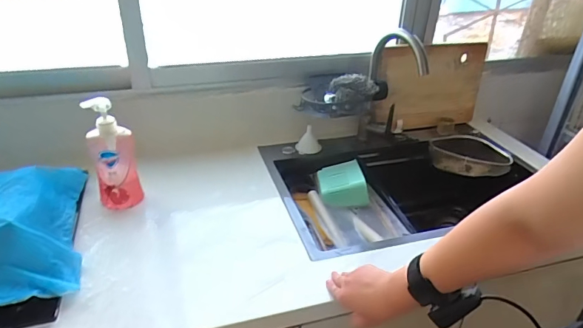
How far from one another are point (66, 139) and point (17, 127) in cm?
10.1

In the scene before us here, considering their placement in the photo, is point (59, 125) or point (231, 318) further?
point (231, 318)

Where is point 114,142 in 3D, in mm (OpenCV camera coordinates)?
(-344, -42, 799)

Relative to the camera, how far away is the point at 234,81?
101.6 centimetres

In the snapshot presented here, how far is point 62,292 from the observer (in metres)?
0.65

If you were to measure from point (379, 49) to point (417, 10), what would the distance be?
27.2 cm

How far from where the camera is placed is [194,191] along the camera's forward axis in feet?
3.86

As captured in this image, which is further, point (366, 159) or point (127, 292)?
point (127, 292)

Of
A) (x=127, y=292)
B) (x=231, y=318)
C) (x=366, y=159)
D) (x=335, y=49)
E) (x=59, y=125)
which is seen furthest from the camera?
(x=335, y=49)

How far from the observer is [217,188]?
3.905 feet

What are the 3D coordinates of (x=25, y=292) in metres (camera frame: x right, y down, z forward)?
(-0.417, 0.201, 0.645)

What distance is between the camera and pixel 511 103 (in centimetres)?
131.0

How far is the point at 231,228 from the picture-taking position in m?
1.28

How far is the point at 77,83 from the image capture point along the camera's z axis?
3.069ft

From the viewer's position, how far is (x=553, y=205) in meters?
0.35

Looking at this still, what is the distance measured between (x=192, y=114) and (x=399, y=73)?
55.0 centimetres

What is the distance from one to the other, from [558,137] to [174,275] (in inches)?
50.34

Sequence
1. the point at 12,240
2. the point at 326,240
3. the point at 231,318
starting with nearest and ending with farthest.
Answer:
the point at 12,240, the point at 326,240, the point at 231,318

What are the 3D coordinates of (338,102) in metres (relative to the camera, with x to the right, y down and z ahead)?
(0.114, -0.150, 1.000)

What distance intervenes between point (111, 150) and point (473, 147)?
0.92 meters

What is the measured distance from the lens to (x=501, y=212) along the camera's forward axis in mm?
411

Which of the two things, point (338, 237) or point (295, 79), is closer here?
point (338, 237)

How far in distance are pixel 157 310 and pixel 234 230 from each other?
346 millimetres
